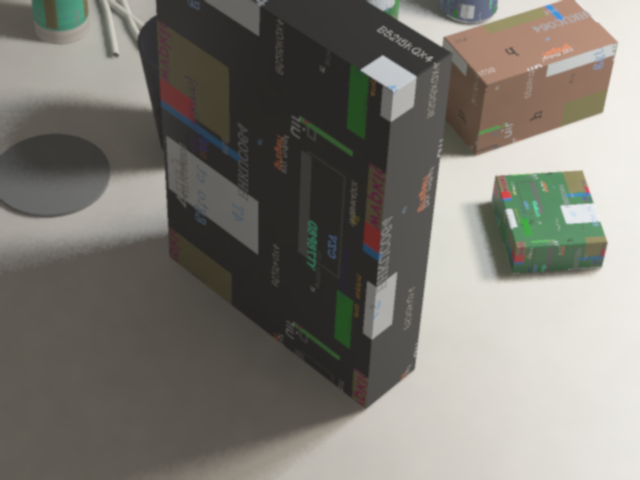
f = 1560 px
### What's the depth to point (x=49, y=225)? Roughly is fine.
Point (x=49, y=225) is at a depth of 1.2 meters.

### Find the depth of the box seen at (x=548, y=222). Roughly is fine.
The box seen at (x=548, y=222) appears at a camera distance of 1.2 meters.

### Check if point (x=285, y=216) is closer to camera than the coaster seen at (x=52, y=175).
Yes

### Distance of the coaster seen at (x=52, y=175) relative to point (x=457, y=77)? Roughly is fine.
The straight-line distance between point (x=457, y=77) and the coaster seen at (x=52, y=175) is 0.3 meters.

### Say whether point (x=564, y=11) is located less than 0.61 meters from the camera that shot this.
No

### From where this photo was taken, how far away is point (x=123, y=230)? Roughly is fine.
The estimated depth of point (x=123, y=230) from the camera is 1.2 meters.

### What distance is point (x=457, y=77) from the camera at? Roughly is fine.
Point (x=457, y=77) is at a depth of 1.3 meters.

